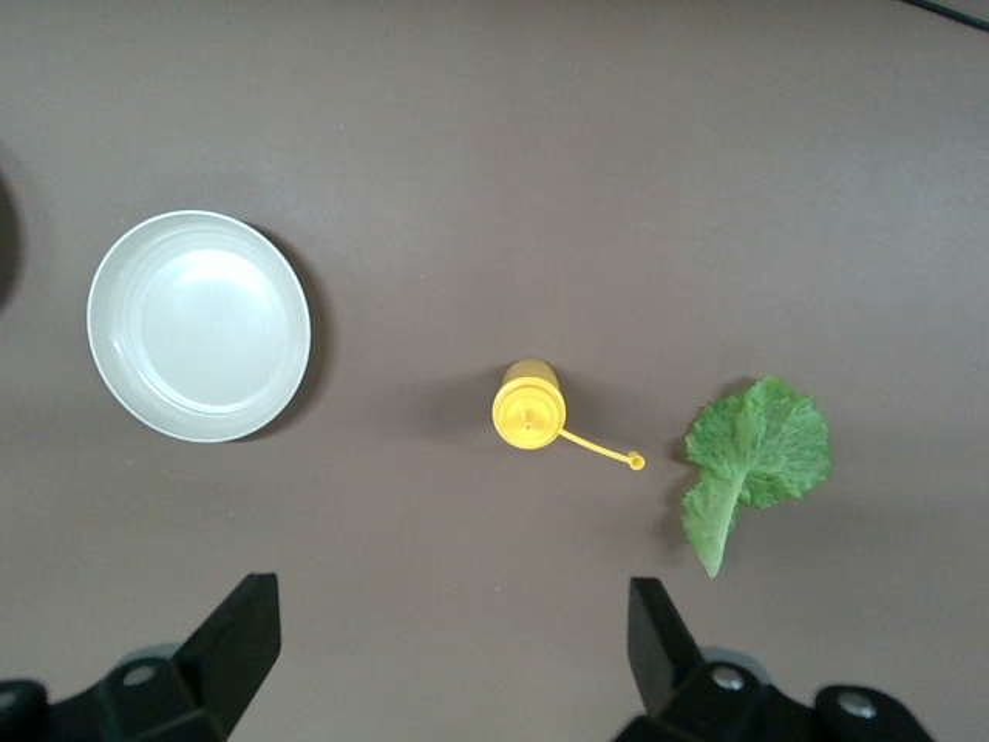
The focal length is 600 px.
Input: How far above or below the gripper's pointing line is the yellow squeeze bottle in the wrist camera image?
Output: Should be 14 mm up.
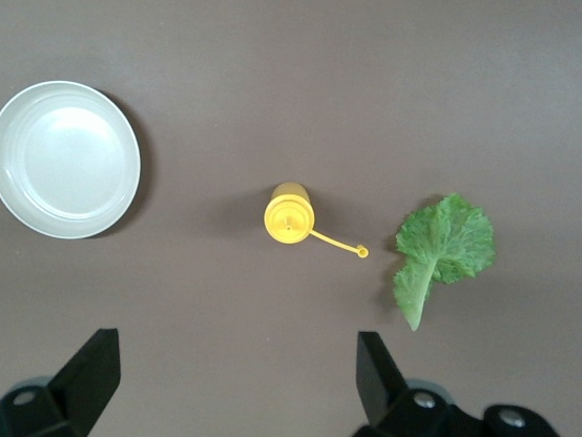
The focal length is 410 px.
Input: How far above or below the gripper's pointing line is the yellow squeeze bottle in the wrist camera image?
Output: Should be 16 mm up.
